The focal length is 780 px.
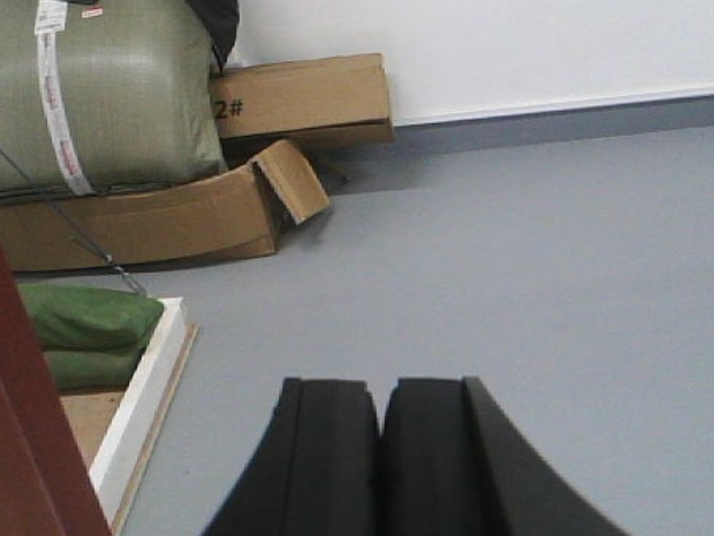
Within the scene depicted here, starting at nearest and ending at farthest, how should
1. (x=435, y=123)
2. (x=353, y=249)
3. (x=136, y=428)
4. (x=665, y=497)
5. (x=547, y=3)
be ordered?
(x=665, y=497), (x=136, y=428), (x=353, y=249), (x=547, y=3), (x=435, y=123)

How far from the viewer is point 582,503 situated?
0.319 ft

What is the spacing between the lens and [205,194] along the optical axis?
190.2 centimetres

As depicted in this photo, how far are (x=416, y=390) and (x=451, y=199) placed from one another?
2.080 meters

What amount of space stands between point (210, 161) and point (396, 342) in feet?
2.159

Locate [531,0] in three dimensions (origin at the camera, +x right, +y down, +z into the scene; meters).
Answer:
(0.503, -0.769, 2.202)

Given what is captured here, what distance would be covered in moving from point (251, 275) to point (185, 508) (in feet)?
2.443

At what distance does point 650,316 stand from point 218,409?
893 millimetres

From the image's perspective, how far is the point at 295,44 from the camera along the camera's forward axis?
231.2 cm

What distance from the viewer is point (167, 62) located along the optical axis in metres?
1.878

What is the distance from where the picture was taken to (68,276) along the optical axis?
2.085m

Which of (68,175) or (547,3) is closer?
(68,175)

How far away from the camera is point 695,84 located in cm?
230.2

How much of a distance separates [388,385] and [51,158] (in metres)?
0.993

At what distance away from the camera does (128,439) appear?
4.589ft

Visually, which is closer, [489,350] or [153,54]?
[489,350]

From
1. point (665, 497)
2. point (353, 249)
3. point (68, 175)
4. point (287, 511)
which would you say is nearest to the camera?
point (287, 511)

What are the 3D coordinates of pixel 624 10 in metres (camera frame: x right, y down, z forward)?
(0.770, -0.742, 2.200)

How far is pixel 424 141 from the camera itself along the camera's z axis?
244.1cm

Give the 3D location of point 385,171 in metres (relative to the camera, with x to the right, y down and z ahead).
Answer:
(0.089, -0.303, 2.416)

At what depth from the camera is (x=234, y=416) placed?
1.519 m

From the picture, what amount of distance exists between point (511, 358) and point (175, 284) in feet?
2.920
